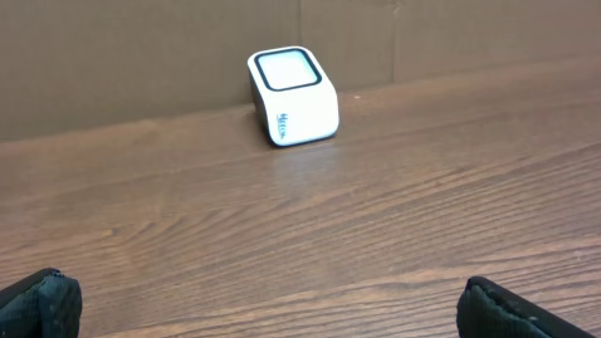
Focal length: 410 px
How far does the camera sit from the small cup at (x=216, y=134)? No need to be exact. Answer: I can't see the small cup here.
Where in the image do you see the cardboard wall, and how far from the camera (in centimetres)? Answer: (x=87, y=9), 51 cm
